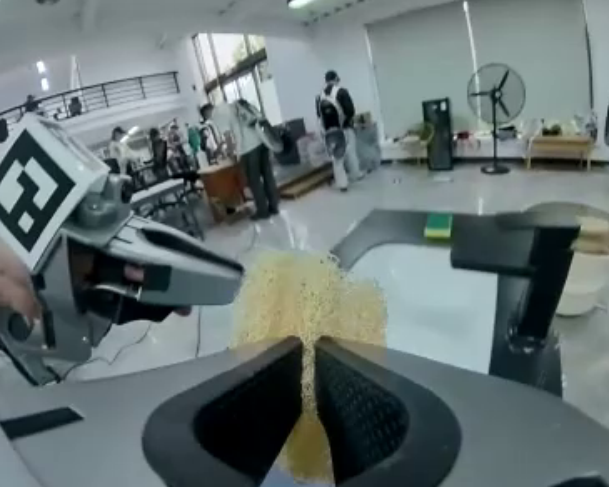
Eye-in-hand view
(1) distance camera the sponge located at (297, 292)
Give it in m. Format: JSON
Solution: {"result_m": 0.1}
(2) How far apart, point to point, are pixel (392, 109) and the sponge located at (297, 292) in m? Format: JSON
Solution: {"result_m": 4.6}
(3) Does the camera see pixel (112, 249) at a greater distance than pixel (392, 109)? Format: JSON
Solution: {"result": false}
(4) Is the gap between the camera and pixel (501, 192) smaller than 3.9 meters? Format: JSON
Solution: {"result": true}
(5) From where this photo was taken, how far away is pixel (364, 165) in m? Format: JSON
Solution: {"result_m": 3.9}
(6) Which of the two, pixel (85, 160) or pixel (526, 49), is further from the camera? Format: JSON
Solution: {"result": "pixel (526, 49)"}
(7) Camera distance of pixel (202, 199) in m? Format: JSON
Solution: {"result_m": 3.4}
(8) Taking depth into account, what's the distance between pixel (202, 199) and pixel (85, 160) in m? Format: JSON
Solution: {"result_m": 3.5}
